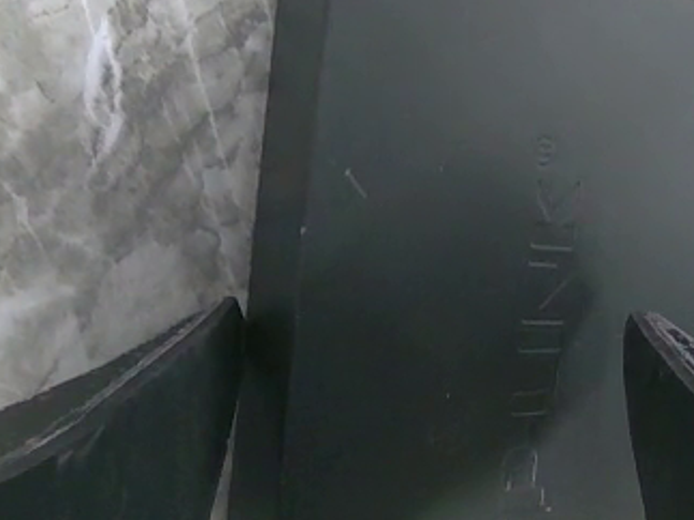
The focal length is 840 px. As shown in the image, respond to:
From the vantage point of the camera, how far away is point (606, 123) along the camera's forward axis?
154 millimetres

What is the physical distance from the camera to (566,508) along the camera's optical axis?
16.3 centimetres

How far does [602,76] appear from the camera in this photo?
152 mm

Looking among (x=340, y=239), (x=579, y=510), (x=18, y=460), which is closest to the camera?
(x=18, y=460)

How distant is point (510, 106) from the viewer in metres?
0.14

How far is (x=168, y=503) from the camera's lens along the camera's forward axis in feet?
0.40

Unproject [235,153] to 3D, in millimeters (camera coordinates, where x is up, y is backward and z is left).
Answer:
(19, -155, 20)

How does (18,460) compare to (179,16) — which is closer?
(18,460)

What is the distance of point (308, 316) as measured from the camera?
136 millimetres

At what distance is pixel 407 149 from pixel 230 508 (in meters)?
0.07

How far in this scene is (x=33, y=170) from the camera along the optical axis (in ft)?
0.47

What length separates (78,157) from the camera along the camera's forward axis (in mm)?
145

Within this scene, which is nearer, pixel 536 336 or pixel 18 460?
pixel 18 460

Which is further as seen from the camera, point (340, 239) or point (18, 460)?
point (340, 239)

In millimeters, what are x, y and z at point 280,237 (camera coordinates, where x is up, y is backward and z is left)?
(4, -144, 11)

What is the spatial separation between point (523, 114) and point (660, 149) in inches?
1.34

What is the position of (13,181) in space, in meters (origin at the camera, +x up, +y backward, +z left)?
(0.013, -0.142, 0.052)

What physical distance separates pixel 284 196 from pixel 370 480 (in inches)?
1.97

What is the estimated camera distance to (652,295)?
0.17 meters

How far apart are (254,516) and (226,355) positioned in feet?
0.09

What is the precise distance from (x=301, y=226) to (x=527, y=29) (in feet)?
0.17

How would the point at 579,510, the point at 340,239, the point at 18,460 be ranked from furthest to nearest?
the point at 579,510 > the point at 340,239 > the point at 18,460

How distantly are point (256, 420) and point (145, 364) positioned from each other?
0.04m
